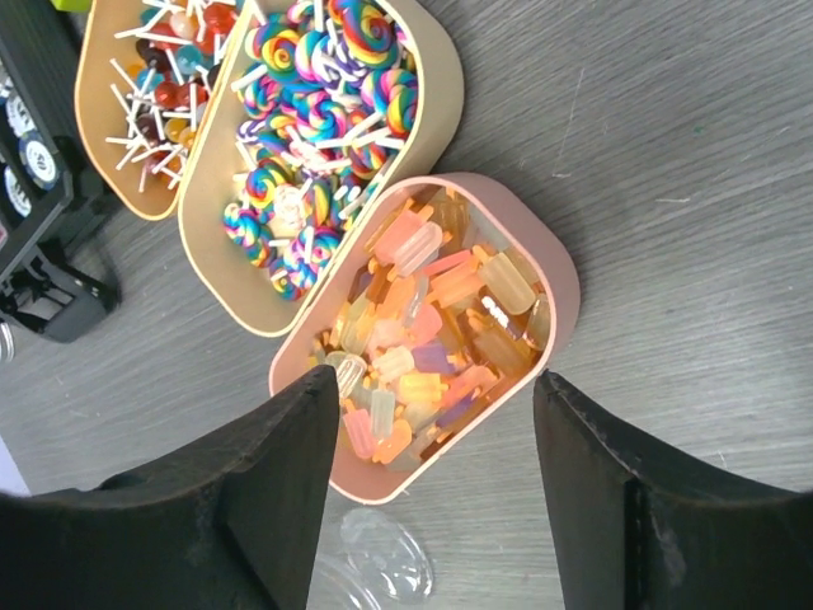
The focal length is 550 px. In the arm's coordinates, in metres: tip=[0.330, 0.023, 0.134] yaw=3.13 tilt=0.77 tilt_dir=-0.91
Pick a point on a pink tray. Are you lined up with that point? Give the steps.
Pink tray: pixel (360, 479)
Going straight down, the gripper lands at: (572, 286)
Gap right in the image ≈ -0.112 m
Gap up in the image ≈ -0.125 m
Image right, in the arm's axes = (cos(yaw), sin(yaw)) = (cos(3.13), sin(3.13)) = (-1.000, 0.012)
Image up, in the arm's axes = (-sin(yaw), cos(yaw)) = (-0.012, -1.000)
Move = gap right * image right + gap up * image up = -0.112 * (-1.000, 0.012) + (-0.125) * (-0.012, -1.000) = (0.114, 0.124) m
New position = tip + move = (0.330, 0.023) + (0.114, 0.124) = (0.444, 0.147) m
Length of the move = sqrt(0.114^2 + 0.124^2) = 0.168 m
Lined up (within 0.02 m)? 0.168 >= 0.02, so no
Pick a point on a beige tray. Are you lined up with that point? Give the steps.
Beige tray: pixel (267, 314)
Going straight down, the gripper lands at: (572, 286)
Gap right in the image ≈ -0.173 m
Gap up in the image ≈ -0.034 m
Image right, in the arm's axes = (cos(yaw), sin(yaw)) = (cos(3.13), sin(3.13)) = (-1.000, 0.012)
Image up, in the arm's axes = (-sin(yaw), cos(yaw)) = (-0.012, -1.000)
Move = gap right * image right + gap up * image up = -0.173 * (-1.000, 0.012) + (-0.034) * (-0.012, -1.000) = (0.173, 0.032) m
New position = tip + move = (0.330, 0.023) + (0.173, 0.032) = (0.503, 0.055) m
Length of the move = sqrt(0.173^2 + 0.032^2) = 0.176 m
Lined up (within 0.02 m)? 0.176 >= 0.02, so no
